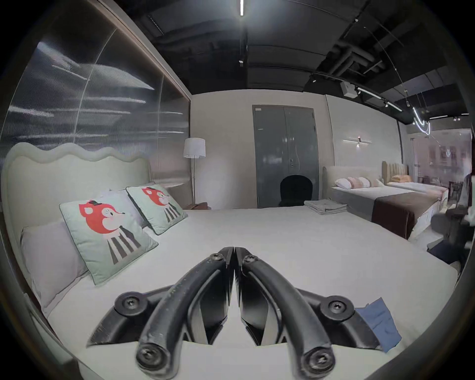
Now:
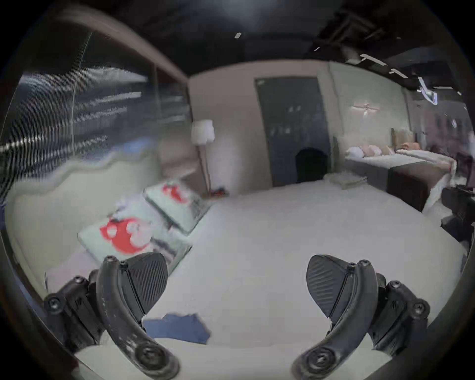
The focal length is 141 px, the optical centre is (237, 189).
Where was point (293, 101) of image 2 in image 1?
[287, 130]
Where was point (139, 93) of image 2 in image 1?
[144, 102]
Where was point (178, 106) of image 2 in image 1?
[178, 121]
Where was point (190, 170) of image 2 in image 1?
[178, 183]
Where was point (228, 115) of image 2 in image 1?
[223, 136]
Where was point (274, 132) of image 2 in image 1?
[265, 158]
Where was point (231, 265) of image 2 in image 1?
[186, 265]
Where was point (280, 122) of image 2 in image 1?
[272, 149]
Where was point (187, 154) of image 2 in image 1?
[178, 169]
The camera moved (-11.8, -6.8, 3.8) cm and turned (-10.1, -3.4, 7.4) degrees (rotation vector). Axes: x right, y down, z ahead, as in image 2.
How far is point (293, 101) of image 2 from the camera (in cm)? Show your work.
In image 1: (287, 130)
Lens distortion: too large to triangulate
Estimated depth ≈ 236.9 cm
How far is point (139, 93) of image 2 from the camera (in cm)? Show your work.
In image 1: (144, 102)
Lens distortion: too large to triangulate
Estimated depth ≈ 108.0 cm
